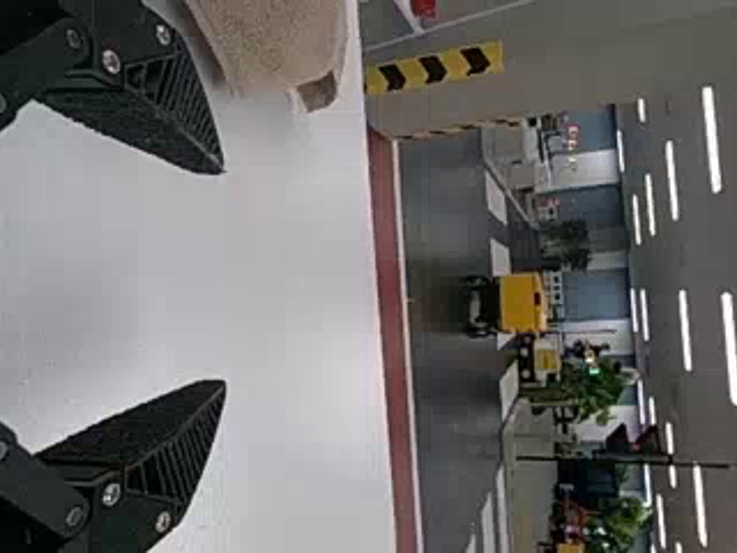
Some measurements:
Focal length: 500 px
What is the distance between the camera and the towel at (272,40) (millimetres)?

297 mm

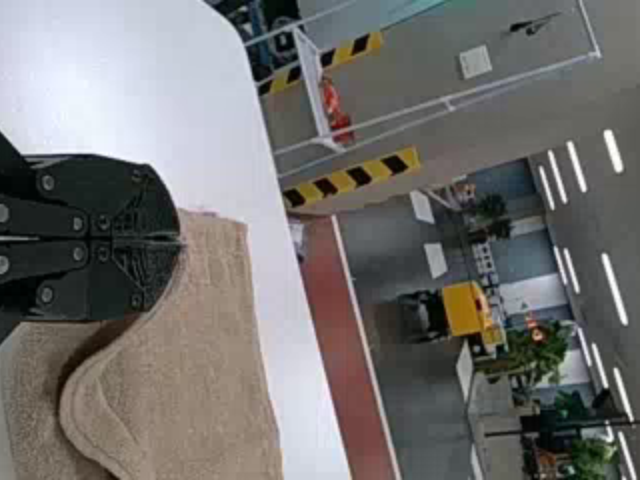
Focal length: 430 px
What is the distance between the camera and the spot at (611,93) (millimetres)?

1739 mm

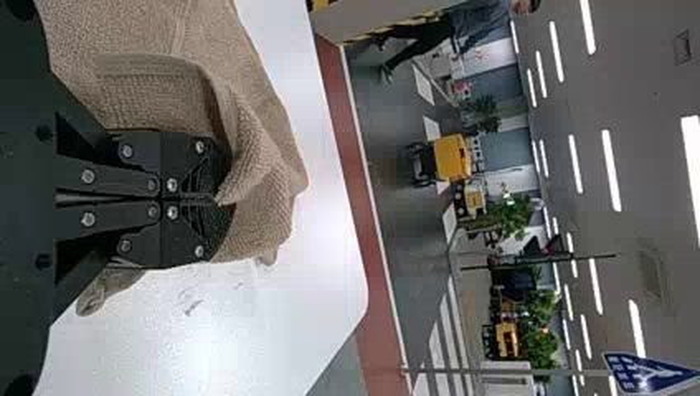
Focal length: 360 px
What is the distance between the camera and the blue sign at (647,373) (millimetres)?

2379 mm

